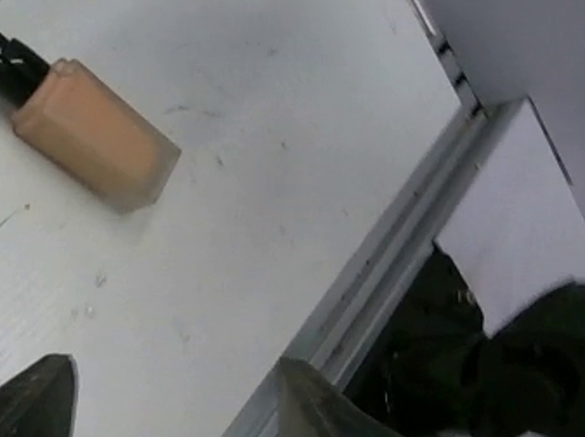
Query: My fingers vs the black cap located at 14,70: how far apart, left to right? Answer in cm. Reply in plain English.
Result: My estimate is 7.1 cm left.
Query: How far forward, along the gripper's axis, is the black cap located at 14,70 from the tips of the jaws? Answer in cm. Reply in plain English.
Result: 16.6 cm forward.
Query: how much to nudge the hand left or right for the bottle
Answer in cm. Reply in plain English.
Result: Around 5.0 cm left.
